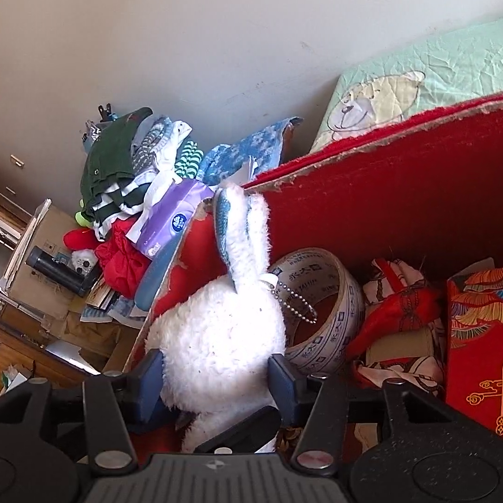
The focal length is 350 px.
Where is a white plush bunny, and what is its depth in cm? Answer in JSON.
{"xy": [217, 338], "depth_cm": 13.3}
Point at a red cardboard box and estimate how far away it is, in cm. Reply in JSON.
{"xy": [495, 322], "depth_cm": 12.8}
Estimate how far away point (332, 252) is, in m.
0.225
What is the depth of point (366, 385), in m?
0.168
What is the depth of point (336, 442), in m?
0.062
